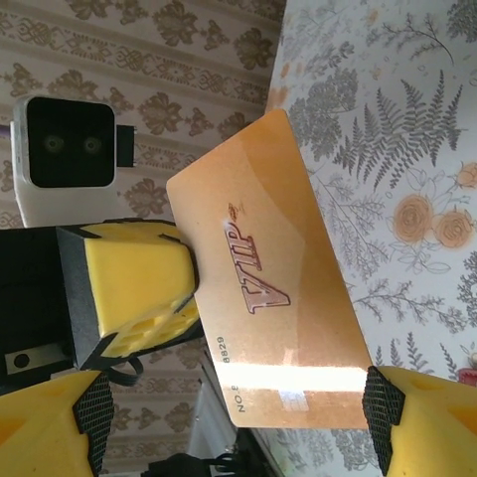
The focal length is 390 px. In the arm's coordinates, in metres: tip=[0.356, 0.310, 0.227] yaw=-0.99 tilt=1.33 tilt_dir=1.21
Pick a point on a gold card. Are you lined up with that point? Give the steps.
Gold card: pixel (260, 279)
Spot straight below the gripper: (350, 388)
Offset right in the picture ≈ -0.006 m
Offset up in the picture ≈ 0.030 m
Picture right, in the arm's axes = (cos(yaw), sin(yaw)) = (cos(-0.99), sin(-0.99)) = (0.549, -0.836)
Picture up, in the arm's axes = (-sin(yaw), cos(yaw)) = (0.836, 0.549)
Move = offset right × picture right + offset up × picture up = -0.006 × (0.549, -0.836) + 0.030 × (0.836, 0.549) = (0.022, 0.021) m
New position = tip + move = (0.356, 0.310) + (0.022, 0.021) = (0.378, 0.331) m
Distance to move = √(0.022² + 0.021²) = 0.030 m
Lined up (within 0.02 m)? 0.030 ≥ 0.02, so no
